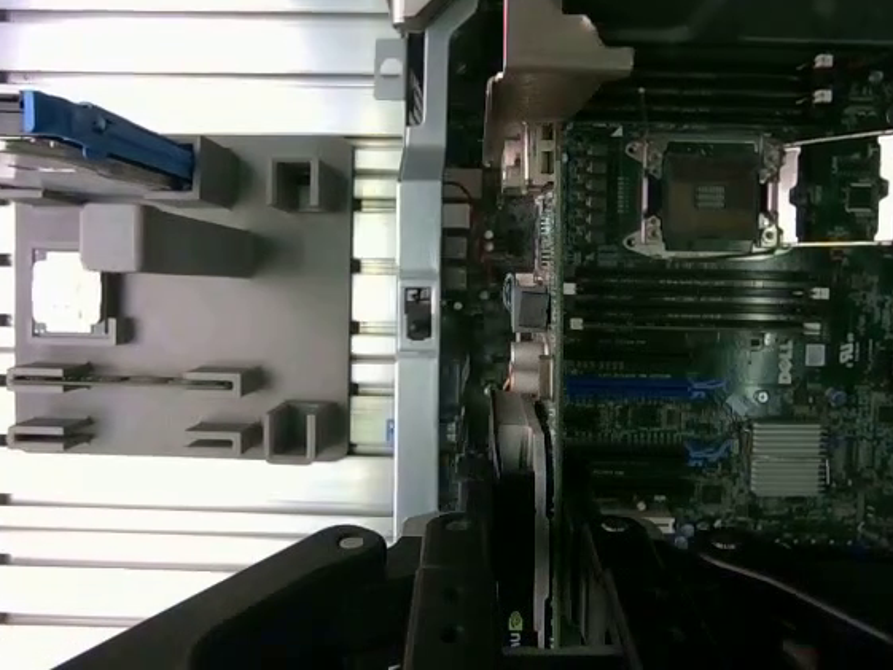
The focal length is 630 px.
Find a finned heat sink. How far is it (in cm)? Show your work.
Pixel: (787, 460)
Endpoints: (786, 422), (786, 497)
Size in the image = 497 − 422 = 75 px
True size ≈ 4.6 cm
Depth = focal length × true size / size in the image = 630 × 4.6 / 75 = 38.6 cm
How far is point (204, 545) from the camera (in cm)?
40.9
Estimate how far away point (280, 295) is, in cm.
39.9
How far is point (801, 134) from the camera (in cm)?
37.4
